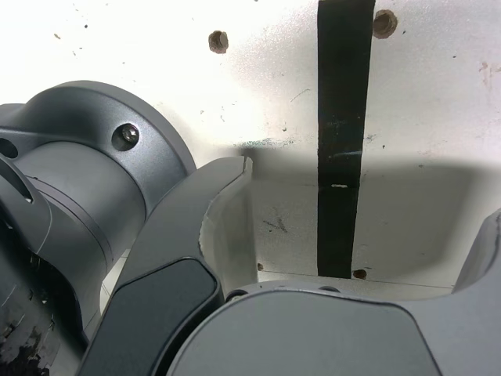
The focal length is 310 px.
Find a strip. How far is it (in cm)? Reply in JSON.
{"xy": [344, 117], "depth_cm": 13.3}
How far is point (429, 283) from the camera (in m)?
0.178
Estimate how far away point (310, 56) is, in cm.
12.2
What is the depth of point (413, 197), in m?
0.148
